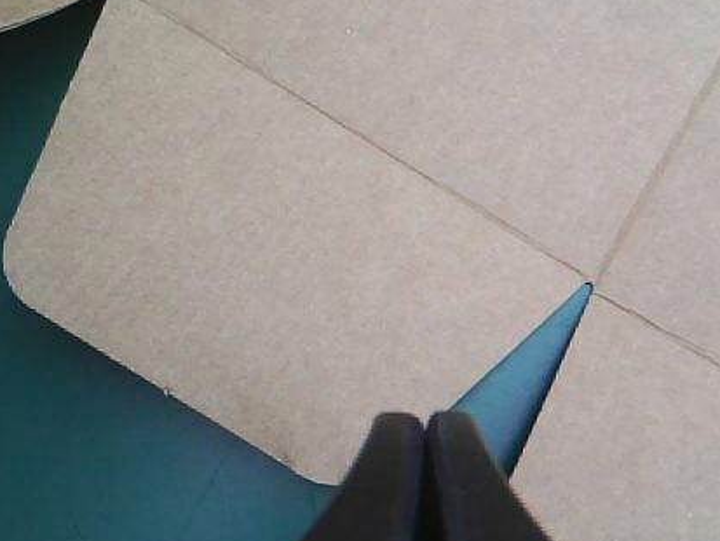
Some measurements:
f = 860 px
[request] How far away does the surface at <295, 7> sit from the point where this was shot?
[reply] approx. 0.268 m
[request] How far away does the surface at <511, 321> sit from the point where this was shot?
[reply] approx. 0.250 m
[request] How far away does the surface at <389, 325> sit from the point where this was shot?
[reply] approx. 0.248 m
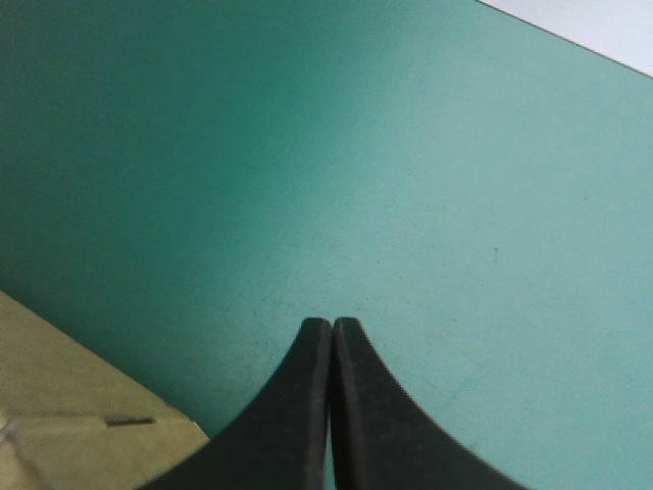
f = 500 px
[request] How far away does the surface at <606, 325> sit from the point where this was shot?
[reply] approx. 0.374 m
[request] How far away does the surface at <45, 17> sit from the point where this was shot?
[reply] approx. 0.450 m
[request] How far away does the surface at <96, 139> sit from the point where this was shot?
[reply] approx. 0.414 m
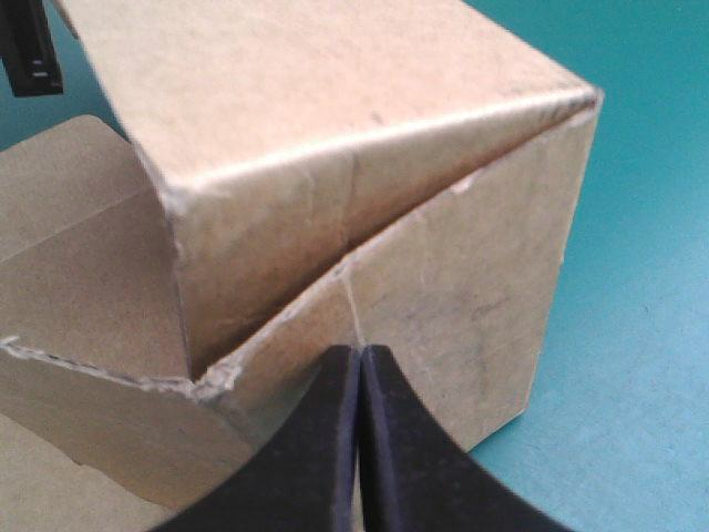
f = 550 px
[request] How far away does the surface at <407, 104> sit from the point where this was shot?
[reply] approx. 0.114 m
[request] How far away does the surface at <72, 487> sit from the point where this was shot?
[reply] approx. 0.256 m
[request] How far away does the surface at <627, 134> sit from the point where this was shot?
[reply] approx. 0.354 m
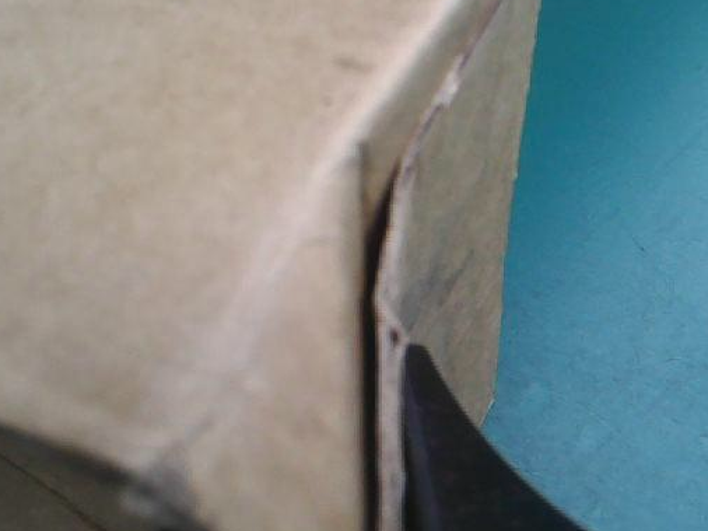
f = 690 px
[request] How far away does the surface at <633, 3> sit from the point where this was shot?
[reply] approx. 0.315 m
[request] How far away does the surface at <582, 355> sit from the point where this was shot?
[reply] approx. 0.246 m
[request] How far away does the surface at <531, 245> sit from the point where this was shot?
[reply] approx. 0.267 m
